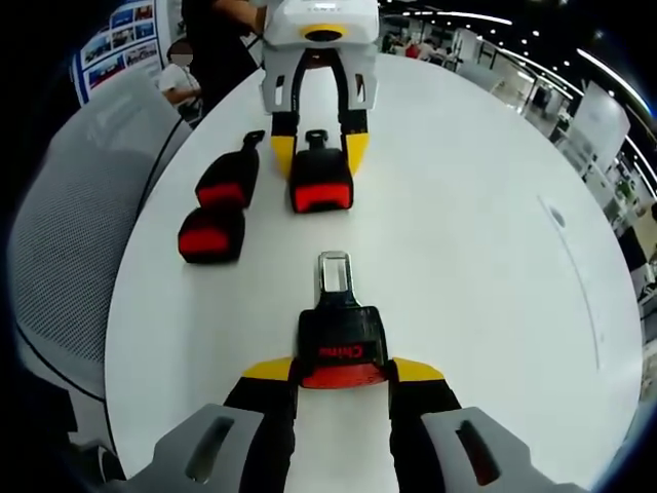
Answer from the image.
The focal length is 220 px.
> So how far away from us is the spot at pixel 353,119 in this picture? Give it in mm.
169 mm
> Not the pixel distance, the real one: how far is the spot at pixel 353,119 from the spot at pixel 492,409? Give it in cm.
26.9 cm
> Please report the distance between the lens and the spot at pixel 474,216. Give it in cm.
19.4 cm
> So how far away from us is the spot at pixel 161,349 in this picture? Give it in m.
0.117 m
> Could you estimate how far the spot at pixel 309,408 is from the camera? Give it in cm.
10.9 cm
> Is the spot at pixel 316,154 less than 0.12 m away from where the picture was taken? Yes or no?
No
